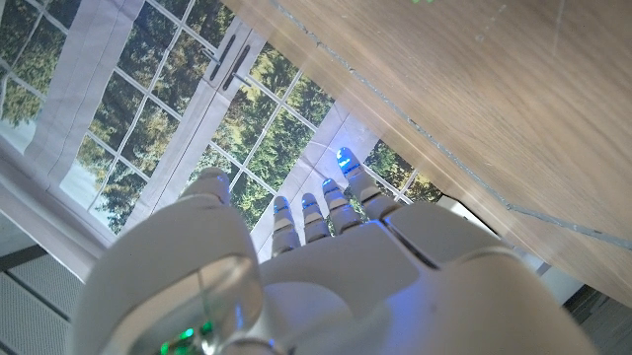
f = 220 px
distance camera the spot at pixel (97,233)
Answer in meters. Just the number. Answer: 0.681
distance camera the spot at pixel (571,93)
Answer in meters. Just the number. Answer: 0.121
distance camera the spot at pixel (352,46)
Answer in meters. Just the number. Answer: 0.259
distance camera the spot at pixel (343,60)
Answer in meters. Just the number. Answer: 0.311
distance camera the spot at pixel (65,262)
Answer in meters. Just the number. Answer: 0.674
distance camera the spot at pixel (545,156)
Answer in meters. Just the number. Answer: 0.178
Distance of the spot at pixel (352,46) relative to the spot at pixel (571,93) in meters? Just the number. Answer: 0.195
